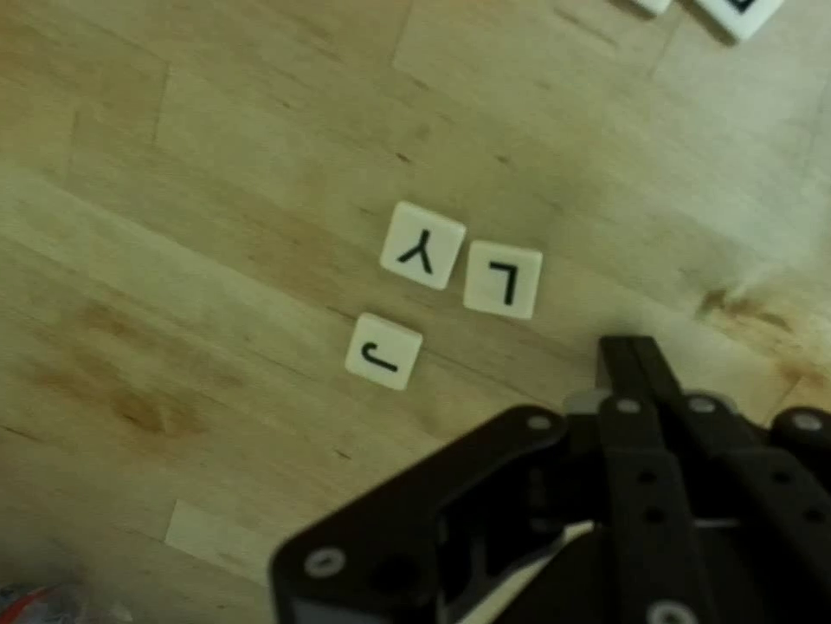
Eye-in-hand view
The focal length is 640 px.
(1) Depth estimate for the tile near x=425, y=235, please.
Solution: 6.4 in
(2) Measure the width of the tile near x=425, y=235 from the image.
Solution: 0.7 in
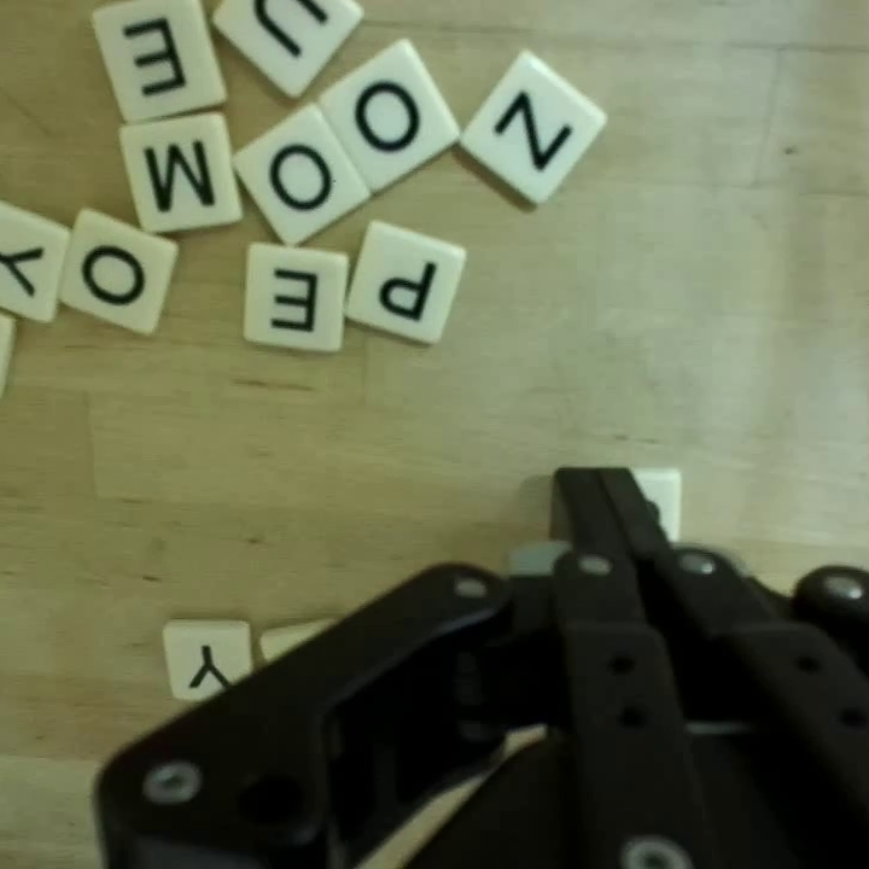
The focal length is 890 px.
(3) Depth estimate for the tile near x=537, y=124, please.
Solution: 6.0 in
